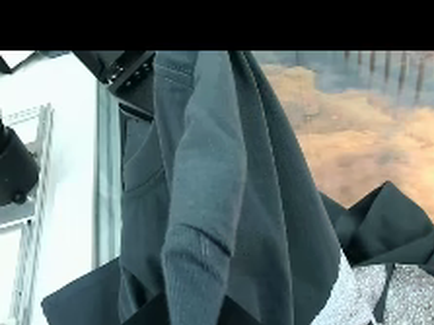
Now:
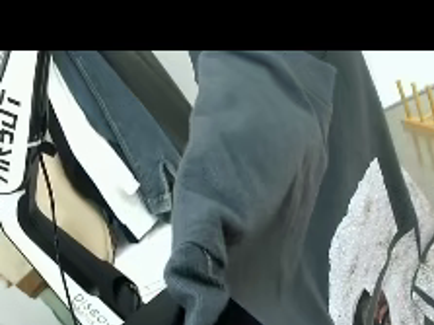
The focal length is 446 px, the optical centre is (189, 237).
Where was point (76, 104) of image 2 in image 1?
out of view
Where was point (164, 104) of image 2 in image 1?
out of view
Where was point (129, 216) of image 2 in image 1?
out of view
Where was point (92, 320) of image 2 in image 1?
out of view
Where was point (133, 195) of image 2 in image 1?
out of view
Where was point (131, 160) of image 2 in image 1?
out of view
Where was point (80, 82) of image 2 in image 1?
out of view
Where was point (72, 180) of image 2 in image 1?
out of view
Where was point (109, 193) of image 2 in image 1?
out of view
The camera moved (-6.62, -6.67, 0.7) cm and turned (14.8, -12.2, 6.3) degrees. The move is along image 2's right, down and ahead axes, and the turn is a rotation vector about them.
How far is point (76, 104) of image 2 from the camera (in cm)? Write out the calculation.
Match in image 1: out of view, so can't triangulate
Depth by eye ≈ 95.8 cm
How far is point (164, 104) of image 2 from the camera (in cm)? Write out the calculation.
Match in image 1: out of view, so can't triangulate
Depth by eye ≈ 98.0 cm
